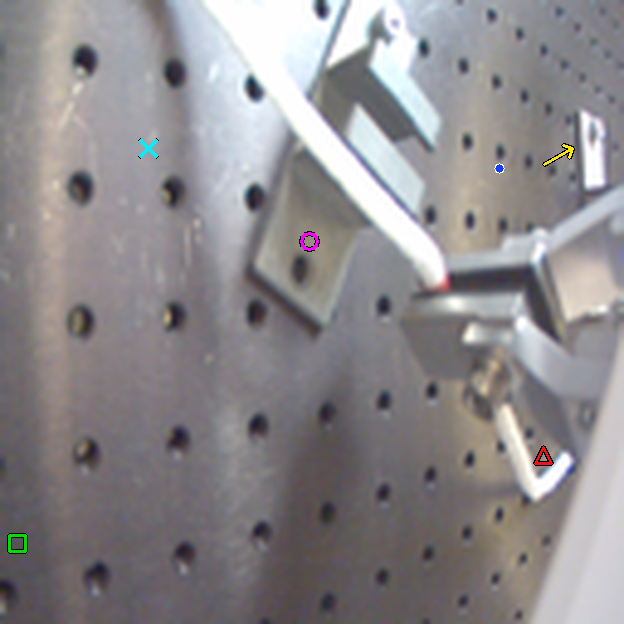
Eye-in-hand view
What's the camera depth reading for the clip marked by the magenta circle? The camera is 14.8 centimeters from the clip marked by the magenta circle.
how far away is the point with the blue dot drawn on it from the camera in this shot Its depth is about 21.1 centimeters.
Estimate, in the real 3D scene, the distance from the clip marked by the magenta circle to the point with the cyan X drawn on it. Around 5.0 centimeters.
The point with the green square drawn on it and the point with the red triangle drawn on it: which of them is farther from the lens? The point with the red triangle drawn on it is further.
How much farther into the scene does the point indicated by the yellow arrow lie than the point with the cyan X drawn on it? Approximately 13.6 centimeters.
